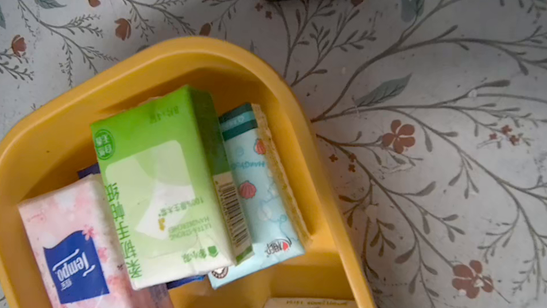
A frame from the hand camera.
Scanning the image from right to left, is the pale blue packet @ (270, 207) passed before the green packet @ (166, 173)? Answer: yes
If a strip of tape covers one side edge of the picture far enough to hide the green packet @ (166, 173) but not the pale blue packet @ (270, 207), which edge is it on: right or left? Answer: left
